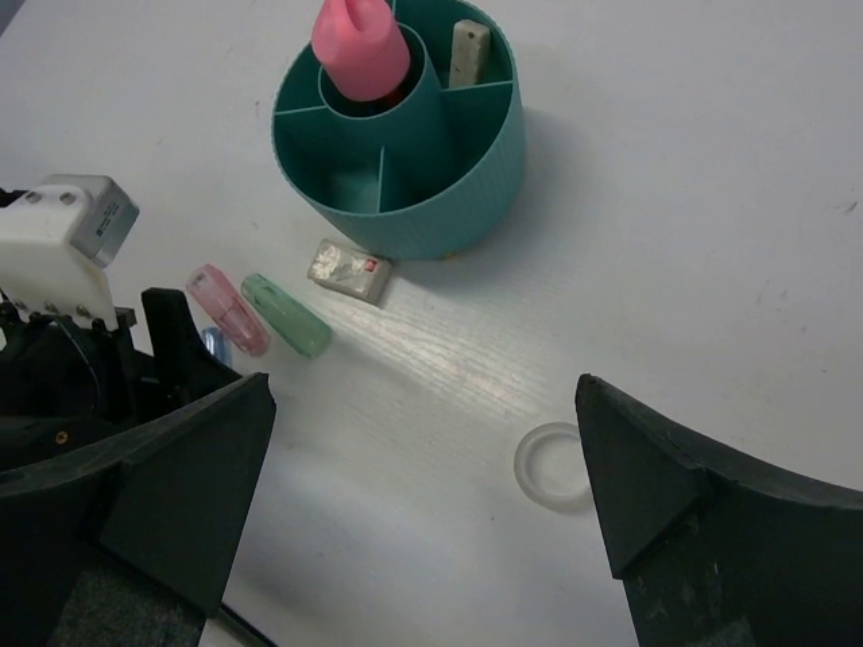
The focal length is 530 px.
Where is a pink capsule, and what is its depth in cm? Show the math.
Pixel: (211, 289)
Opposite edges: (216, 324), (242, 301)
Apparent size = √((242 − 216)² + (324 − 301)²) = 35 px
True size ≈ 2.6 cm
Depth = focal length × true size / apparent size = 530 × 2.6 / 35 = 39.4 cm
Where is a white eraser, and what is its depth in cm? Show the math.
Pixel: (472, 37)
Opposite edges: (452, 53), (487, 56)
Apparent size = √((487 − 452)² + (56 − 53)²) = 35 px
True size ≈ 2.1 cm
Depth = focal length × true size / apparent size = 530 × 2.1 / 35 = 31.8 cm
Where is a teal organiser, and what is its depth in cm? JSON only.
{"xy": [414, 181], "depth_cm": 32.7}
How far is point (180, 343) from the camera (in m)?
0.279
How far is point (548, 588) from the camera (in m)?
0.301
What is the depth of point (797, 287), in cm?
30.8
